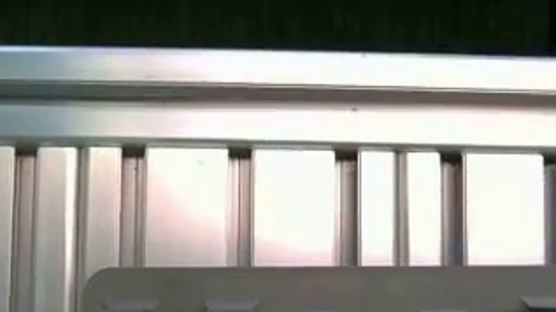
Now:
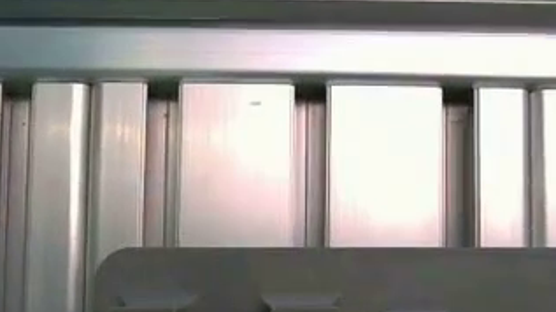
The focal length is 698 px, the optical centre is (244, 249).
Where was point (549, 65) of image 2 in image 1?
[411, 135]
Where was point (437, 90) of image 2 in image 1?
[331, 152]
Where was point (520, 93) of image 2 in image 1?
[390, 154]
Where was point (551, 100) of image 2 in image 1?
[413, 160]
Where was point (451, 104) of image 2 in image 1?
[345, 160]
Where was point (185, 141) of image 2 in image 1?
[149, 189]
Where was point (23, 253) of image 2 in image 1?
[31, 270]
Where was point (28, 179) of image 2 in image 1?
[35, 216]
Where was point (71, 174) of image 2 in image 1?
[66, 213]
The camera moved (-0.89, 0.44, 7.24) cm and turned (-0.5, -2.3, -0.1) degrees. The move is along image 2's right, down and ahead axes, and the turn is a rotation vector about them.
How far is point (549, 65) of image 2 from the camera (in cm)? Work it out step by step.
Same point in image 1: (411, 135)
Lens distortion: small
Corrected for the turn = (411, 135) rotated by (0.5, 2.3, 0.1) degrees = (441, 128)
Shift in x = 441 - 549 = -108 px
Pixels from centre = 441 - 244 = 197 px
Depth = (focal length × move right - pixels from centre × move ahead) / shift = (698 × (-0.89) - 197 × 7.24) / (-108) = (-621.22 - 1426.28) / (-108) = -2047.5 / (-108) = 19.0 cm
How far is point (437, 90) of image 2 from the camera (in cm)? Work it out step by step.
Same point in image 1: (331, 152)
Lens distortion: small
Corrected for the turn = (331, 152) rotated by (0.5, 2.3, 0.1) degrees = (360, 145)
Shift in x = 360 - 437 = -77 px
Pixels from centre = 360 - 244 = 116 px
Depth = (focal length × move right - pixels from centre × move ahead) / shift = (698 × (-0.89) - 116 × 7.24) / (-77) = (-621.22 - 839.84) / (-77) = -1461.06 / (-77) = 19.0 cm
